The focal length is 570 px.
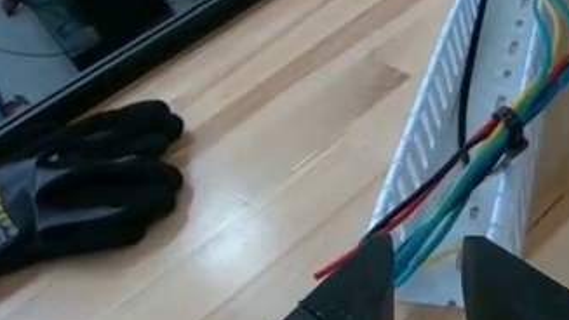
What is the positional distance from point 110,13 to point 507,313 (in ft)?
9.130

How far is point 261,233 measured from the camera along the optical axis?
0.307 metres

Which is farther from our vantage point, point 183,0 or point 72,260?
point 183,0

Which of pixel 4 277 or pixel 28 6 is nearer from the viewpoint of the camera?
pixel 4 277

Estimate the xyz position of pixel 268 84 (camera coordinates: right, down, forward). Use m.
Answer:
(-0.009, -0.053, 0.403)

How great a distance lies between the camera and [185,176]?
36.8cm

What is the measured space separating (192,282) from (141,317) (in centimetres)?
2.9

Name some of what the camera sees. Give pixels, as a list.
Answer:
- black tie (507, 134)

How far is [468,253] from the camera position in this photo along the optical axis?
0.093 metres

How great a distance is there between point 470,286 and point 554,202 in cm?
18.2

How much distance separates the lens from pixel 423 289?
0.782ft

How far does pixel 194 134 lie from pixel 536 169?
0.228m

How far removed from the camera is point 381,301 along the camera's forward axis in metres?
0.076

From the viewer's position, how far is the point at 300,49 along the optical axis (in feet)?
1.375

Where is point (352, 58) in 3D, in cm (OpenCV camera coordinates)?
(4.8, -7.0, 38.7)

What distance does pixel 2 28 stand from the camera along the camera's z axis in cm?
310.0

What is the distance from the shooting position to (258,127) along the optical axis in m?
0.374

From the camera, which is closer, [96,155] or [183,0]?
[96,155]
